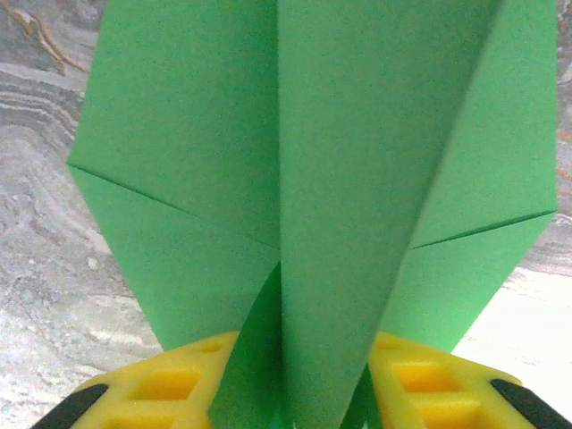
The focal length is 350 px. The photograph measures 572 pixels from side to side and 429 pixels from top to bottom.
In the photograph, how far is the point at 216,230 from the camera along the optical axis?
0.279 feet

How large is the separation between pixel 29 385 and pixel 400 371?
3.78 inches

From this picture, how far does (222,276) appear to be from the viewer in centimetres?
8.8

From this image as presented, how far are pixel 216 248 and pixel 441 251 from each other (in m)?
0.055

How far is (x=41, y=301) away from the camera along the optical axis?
3.48 inches

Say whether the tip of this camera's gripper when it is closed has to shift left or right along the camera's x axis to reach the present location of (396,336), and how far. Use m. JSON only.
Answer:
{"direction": "right", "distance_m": 0.024}

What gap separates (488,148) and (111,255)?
0.310ft

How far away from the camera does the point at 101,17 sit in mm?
76

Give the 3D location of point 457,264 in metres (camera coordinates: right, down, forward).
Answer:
(0.042, 0.012, 0.087)

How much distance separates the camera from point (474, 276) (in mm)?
88

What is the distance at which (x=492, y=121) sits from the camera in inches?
3.16

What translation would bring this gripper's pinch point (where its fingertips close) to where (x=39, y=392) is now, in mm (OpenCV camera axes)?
(-69, 13, 1)

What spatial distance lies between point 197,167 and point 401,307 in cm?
6.1

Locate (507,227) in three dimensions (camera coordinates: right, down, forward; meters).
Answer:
(0.054, 0.003, 0.086)

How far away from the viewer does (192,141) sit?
0.264 ft

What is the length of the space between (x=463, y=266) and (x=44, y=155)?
0.344 feet

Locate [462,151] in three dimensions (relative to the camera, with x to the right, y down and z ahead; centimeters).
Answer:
(4.0, -1.5, 8.1)

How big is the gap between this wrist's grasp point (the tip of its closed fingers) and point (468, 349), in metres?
0.047

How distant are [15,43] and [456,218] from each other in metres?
0.108

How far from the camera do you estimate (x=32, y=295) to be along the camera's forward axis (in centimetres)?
8.8

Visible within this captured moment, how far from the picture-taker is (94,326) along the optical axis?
90 mm
